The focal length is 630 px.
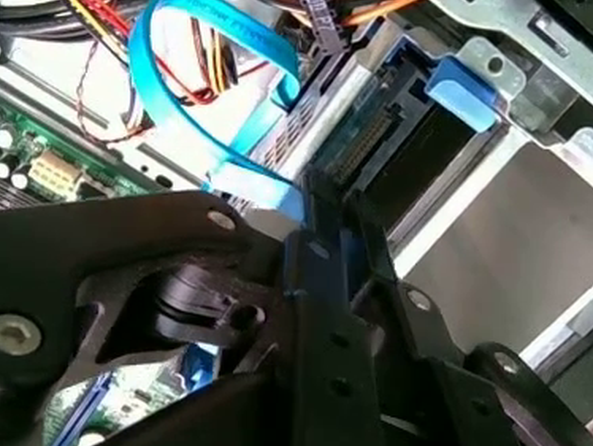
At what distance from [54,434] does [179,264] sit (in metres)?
0.315

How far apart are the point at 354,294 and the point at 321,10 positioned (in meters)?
0.055

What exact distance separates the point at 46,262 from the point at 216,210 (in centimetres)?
3.8

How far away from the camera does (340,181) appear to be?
16.0cm

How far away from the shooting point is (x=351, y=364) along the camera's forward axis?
0.088 metres

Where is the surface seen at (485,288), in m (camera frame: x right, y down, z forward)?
(0.068, 0.024, 0.226)

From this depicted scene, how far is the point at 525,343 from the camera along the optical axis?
0.169m

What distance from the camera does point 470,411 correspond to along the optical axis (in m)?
0.090

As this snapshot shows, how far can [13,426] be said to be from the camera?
0.068 meters

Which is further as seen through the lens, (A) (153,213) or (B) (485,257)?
(B) (485,257)

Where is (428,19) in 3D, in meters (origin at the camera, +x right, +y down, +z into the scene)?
(0.030, -0.046, 0.146)

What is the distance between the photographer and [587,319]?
0.160m

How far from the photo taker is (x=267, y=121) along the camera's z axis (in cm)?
22.0

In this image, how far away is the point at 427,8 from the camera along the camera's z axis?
144 mm

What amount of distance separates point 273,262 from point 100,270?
3.8 cm

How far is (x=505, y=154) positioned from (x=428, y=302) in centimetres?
5.0

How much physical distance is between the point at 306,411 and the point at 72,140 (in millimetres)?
255

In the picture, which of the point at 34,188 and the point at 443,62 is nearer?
the point at 443,62

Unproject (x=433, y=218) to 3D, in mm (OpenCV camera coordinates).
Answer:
(35, -1, 162)

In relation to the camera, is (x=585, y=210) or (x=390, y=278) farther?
(x=585, y=210)

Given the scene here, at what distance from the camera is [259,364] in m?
0.097

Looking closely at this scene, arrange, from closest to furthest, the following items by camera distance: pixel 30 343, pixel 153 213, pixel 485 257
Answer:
1. pixel 30 343
2. pixel 153 213
3. pixel 485 257

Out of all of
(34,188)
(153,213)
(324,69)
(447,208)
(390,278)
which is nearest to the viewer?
(153,213)
